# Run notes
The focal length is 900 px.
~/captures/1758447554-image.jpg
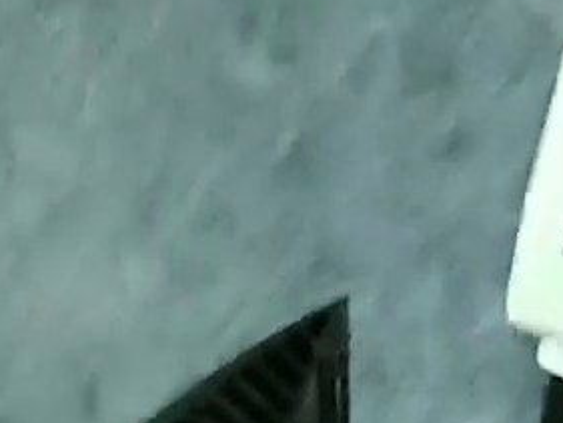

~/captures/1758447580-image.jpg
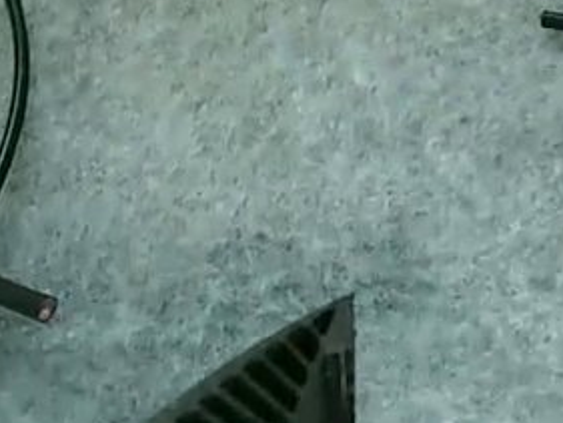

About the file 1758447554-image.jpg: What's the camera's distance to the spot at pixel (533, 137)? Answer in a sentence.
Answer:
The spot at pixel (533, 137) is at a depth of 153 millimeters.
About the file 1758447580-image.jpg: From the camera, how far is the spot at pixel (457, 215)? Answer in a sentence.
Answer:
The z-distance from the camera to the spot at pixel (457, 215) is 187 millimeters.
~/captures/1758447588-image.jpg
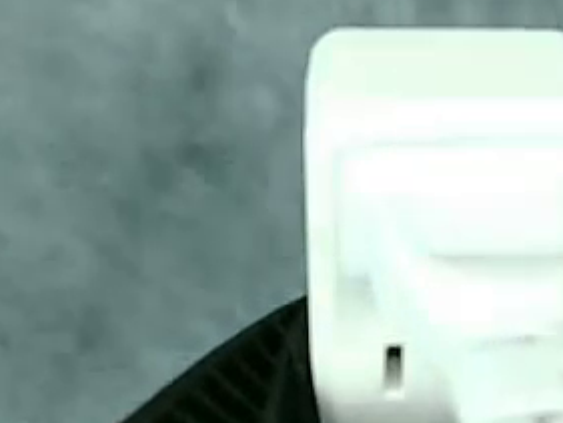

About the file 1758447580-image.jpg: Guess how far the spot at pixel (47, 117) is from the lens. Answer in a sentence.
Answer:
The spot at pixel (47, 117) appears at a camera distance of 226 millimeters.
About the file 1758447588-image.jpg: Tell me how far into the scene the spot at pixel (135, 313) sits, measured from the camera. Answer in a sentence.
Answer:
Relative to the camera, the spot at pixel (135, 313) sits at a depth of 197 millimeters.
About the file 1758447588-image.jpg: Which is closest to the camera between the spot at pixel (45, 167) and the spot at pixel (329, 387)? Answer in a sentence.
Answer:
Of the two, the spot at pixel (45, 167) and the spot at pixel (329, 387), the one nearest the camera is the spot at pixel (329, 387).
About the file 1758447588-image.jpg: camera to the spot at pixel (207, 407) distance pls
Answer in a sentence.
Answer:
The estimated depth of the spot at pixel (207, 407) from the camera is 104 millimeters.
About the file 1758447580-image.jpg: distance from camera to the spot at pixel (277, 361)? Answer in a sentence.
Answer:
The estimated depth of the spot at pixel (277, 361) from the camera is 116 millimeters.
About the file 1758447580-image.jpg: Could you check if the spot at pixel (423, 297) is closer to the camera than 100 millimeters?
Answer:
no
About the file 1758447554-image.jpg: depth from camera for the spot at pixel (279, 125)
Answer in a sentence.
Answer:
The z-distance from the camera to the spot at pixel (279, 125) is 165 millimeters.
